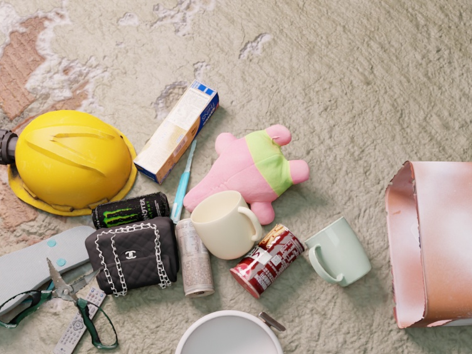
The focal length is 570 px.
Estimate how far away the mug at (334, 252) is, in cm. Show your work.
Edges: (320, 230), (354, 282)
True span ≈ 10.7 cm
Apparent span = √((354 - 320)² + (282 - 230)²) = 62 px
Distance from the camera = focal length · true span / apparent span = 570 · 10.7 / 62 = 98.4 cm
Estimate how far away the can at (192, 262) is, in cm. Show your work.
Edges: (187, 218), (199, 296)
True span ≈ 14.2 cm
Apparent span = √((199 - 187)² + (296 - 218)²) = 79 px
Distance from the camera = focal length · true span / apparent span = 570 · 14.2 / 79 = 102.5 cm
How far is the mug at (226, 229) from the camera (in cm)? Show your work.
Edges: (207, 196), (246, 253)
True span ≈ 11.9 cm
Apparent span = √((246 - 207)² + (253 - 196)²) = 69 px
Distance from the camera = focal length · true span / apparent span = 570 · 11.9 / 69 = 98.3 cm
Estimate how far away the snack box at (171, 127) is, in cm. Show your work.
Edges: (209, 87), (145, 175)
True span ≈ 20.7 cm
Apparent span = √((209 - 145)² + (175 - 87)²) = 109 px
Distance from the camera = focal length · true span / apparent span = 570 · 20.7 / 109 = 108.2 cm
